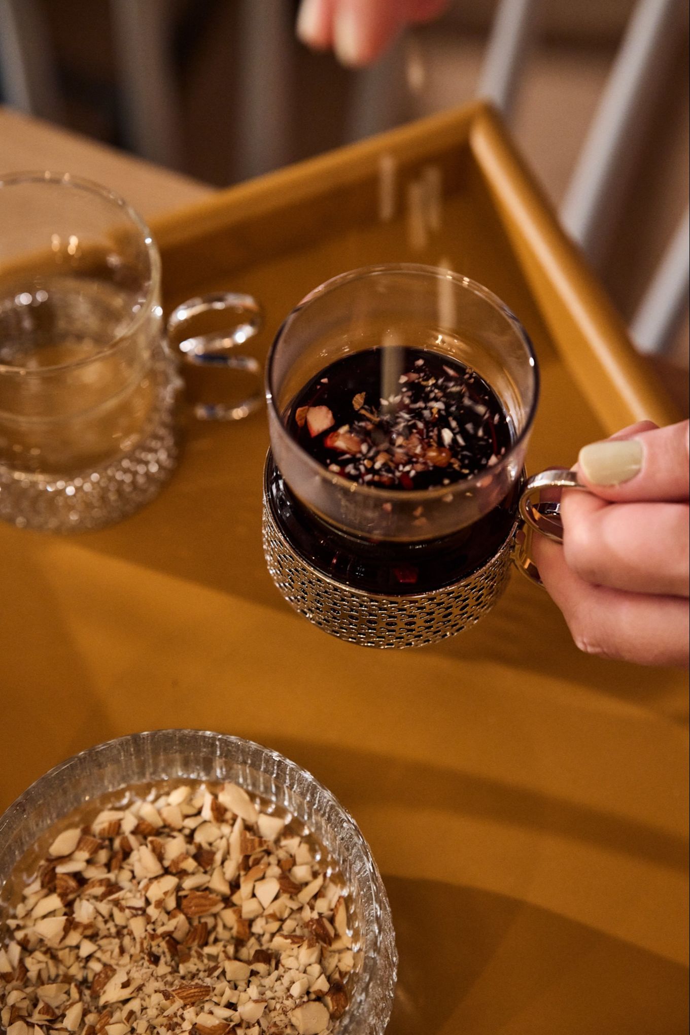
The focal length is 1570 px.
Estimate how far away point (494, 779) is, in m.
0.469
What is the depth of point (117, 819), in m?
0.446
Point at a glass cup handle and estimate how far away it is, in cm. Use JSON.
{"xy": [220, 347], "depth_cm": 52.3}
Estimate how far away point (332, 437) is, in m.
0.410
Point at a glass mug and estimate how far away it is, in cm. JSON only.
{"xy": [390, 520], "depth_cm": 39.5}
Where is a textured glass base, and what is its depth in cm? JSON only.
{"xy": [383, 609], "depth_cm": 42.0}
